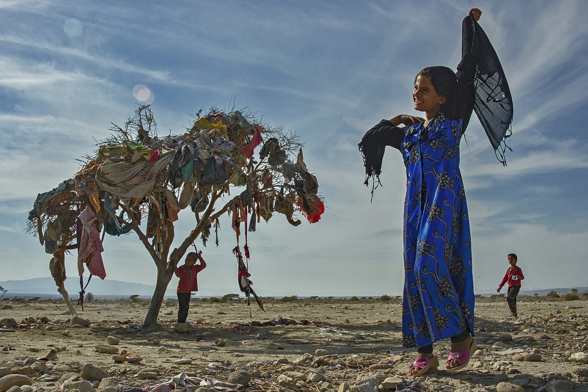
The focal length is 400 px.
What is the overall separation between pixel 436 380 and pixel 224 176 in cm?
583

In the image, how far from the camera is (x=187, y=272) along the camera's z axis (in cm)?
893

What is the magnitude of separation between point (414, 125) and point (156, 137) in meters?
7.06

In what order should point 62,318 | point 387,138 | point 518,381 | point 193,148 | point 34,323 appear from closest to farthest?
point 518,381 < point 387,138 < point 193,148 < point 34,323 < point 62,318

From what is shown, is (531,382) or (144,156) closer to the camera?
(531,382)

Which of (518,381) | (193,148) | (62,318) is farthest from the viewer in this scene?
(62,318)

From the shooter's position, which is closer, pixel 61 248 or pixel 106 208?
pixel 106 208

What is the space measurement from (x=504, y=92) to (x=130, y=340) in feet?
23.4

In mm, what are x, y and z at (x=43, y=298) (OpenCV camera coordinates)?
(-34028, 13914, 54062)

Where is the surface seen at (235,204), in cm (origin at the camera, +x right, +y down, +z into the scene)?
(-130, 19, 879)

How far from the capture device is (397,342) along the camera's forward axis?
6449 millimetres

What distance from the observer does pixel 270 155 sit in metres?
9.98

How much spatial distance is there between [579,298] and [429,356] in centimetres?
2109

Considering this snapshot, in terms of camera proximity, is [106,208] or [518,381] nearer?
[518,381]

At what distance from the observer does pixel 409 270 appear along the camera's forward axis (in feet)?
9.76

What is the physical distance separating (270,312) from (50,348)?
905cm

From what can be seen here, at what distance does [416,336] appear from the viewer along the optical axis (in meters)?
2.91

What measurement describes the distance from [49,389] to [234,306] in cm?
1553

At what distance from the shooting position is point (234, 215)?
8750 millimetres

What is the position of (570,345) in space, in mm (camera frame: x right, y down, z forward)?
(3087, 1666, 4441)

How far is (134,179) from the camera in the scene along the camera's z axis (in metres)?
7.82

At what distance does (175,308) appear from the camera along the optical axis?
17078 millimetres

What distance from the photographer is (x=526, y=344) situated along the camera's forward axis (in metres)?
4.73
